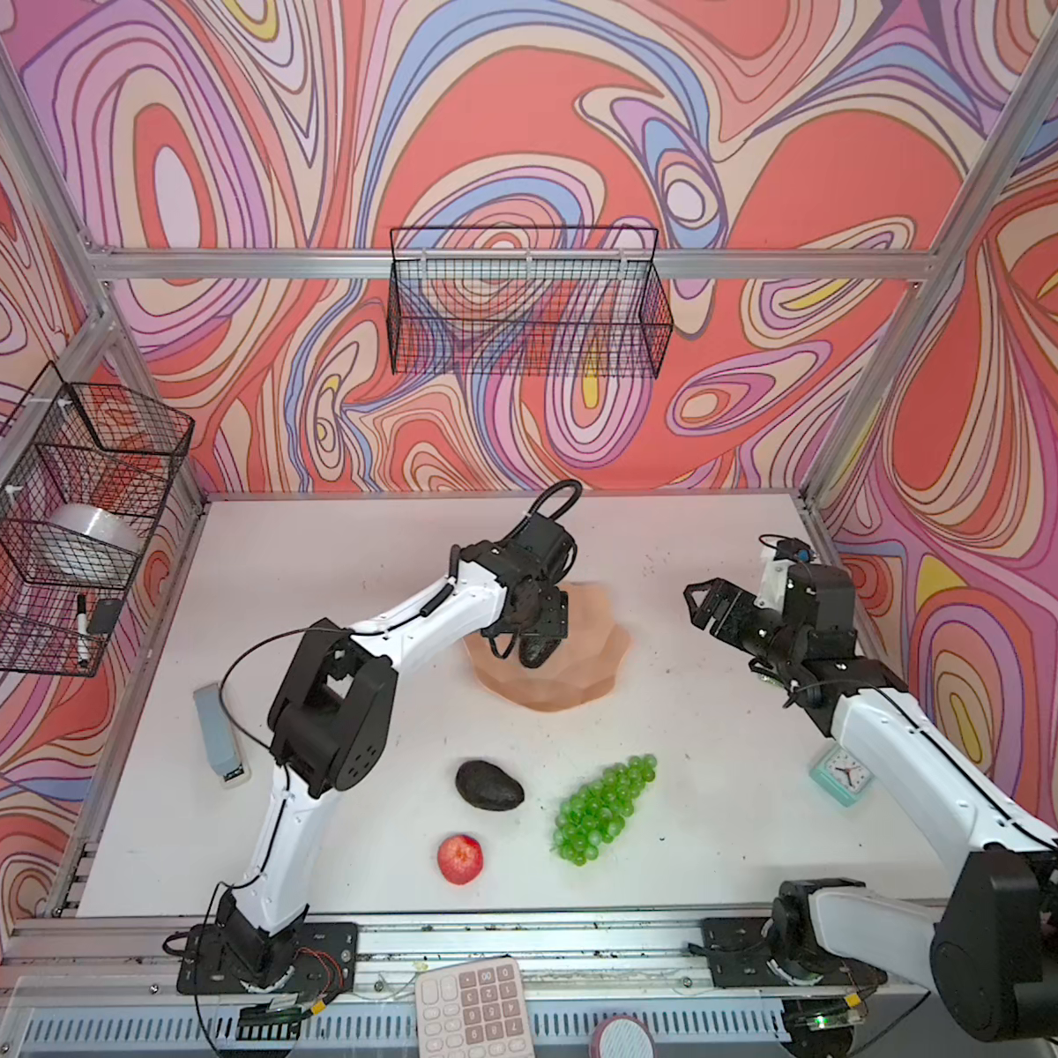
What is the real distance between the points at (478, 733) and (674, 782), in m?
0.28
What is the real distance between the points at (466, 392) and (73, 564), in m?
0.65
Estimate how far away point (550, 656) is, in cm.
98.8
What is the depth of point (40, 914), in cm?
82.0
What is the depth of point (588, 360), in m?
1.08
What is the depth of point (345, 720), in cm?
53.8
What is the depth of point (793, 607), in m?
0.67
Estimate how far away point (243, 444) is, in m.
1.18
